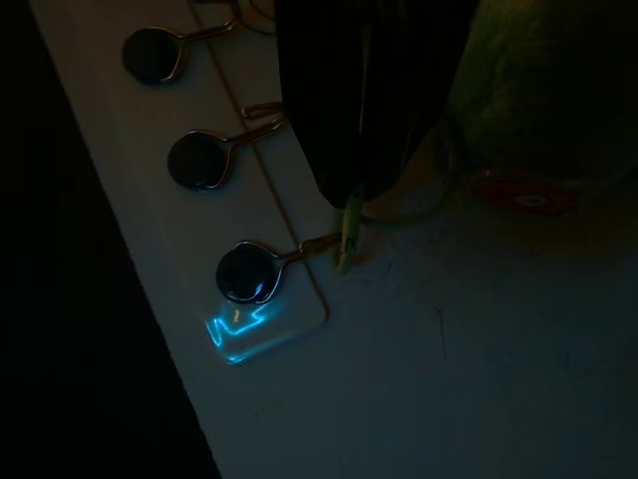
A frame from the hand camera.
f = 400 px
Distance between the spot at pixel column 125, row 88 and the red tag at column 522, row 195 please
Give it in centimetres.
14.5cm

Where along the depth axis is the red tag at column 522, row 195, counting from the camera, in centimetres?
11.0cm

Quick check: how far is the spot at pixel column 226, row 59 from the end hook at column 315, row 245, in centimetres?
7.7cm

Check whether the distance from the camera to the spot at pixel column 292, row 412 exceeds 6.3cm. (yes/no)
yes

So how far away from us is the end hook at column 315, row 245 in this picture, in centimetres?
13.7cm

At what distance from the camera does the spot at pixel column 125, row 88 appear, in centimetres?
15.0cm

